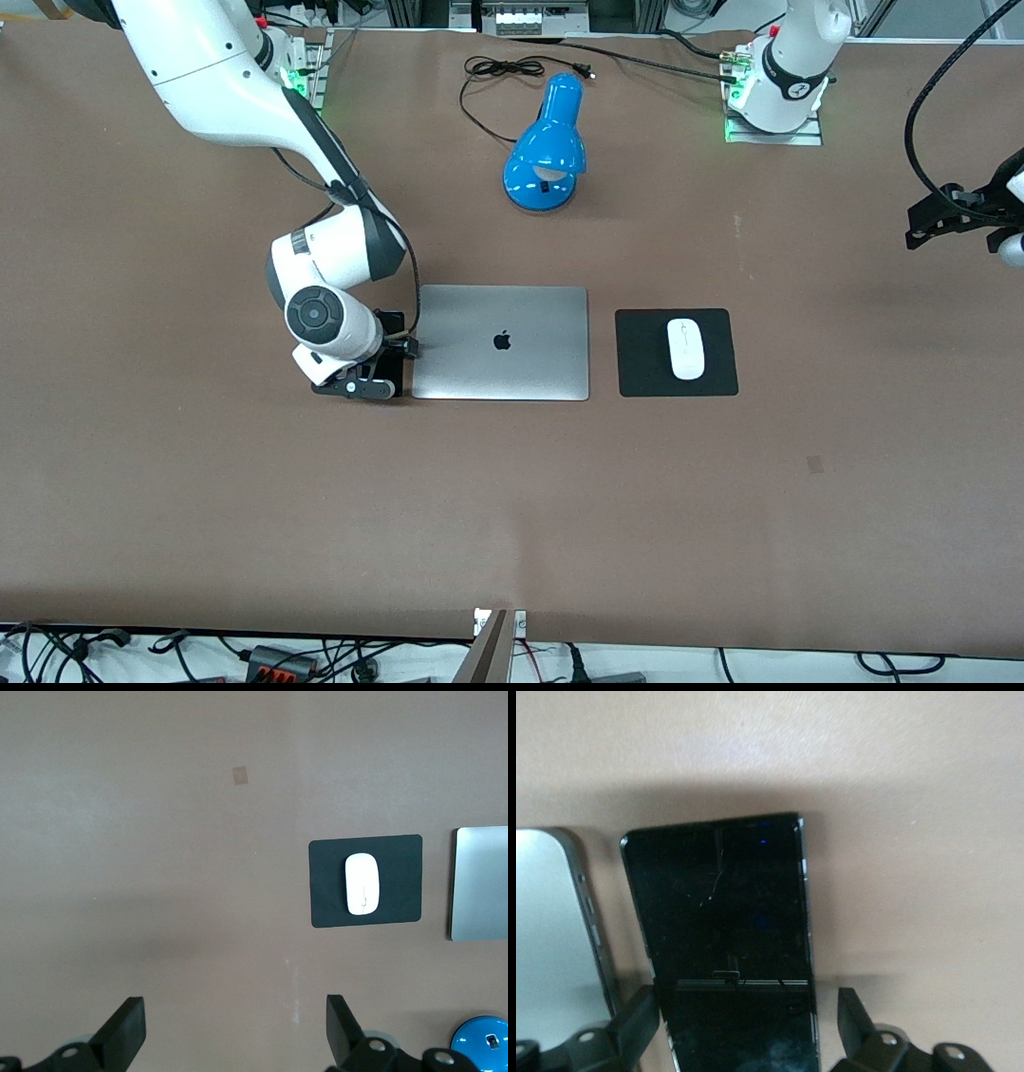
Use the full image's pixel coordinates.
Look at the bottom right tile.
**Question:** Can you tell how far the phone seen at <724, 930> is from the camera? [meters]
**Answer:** 0.125 meters

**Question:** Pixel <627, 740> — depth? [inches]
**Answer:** 4.6 inches

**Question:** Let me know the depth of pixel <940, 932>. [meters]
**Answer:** 0.142 meters

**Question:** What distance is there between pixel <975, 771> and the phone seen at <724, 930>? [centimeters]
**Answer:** 11.8 centimeters

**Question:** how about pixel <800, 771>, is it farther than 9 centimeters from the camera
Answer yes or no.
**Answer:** yes

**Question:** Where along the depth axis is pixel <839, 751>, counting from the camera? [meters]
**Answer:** 0.118 meters

